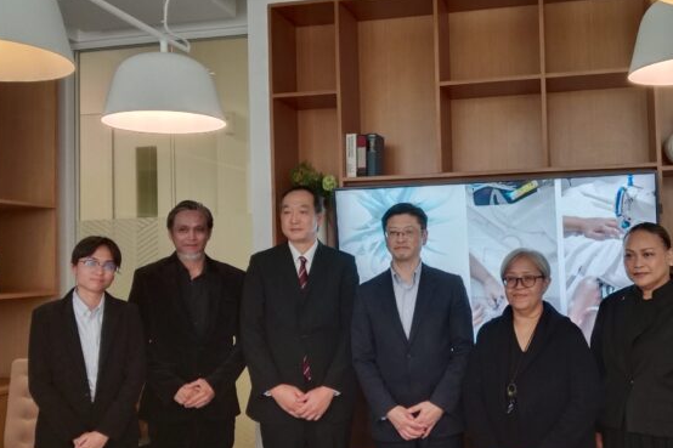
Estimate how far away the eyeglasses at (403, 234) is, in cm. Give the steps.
Endpoints: (385, 235), (417, 233)
Real size ~ 12.3 cm
Size in pixels = sqrt((417 - 385)**2 + (235 - 233)**2) = 32 px
Focal length ~ 730 px
Distance = focal length * real size / size in pixels = 730 * 12.3 / 32 = 280.6 cm
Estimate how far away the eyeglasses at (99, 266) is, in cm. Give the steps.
Endpoints: (80, 261), (119, 269)
Real size ~ 15.6 cm
Size in pixels = sqrt((119 - 80)**2 + (269 - 261)**2) = 40 px
Distance = focal length * real size / size in pixels = 730 * 15.6 / 40 = 284.7 cm
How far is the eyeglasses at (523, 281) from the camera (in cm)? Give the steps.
Endpoints: (503, 283), (543, 279)
Real size ~ 14.1 cm
Size in pixels = sqrt((543 - 503)**2 + (283 - 279)**2) = 40 px
Distance = focal length * real size / size in pixels = 730 * 14.1 / 40 = 257.3 cm
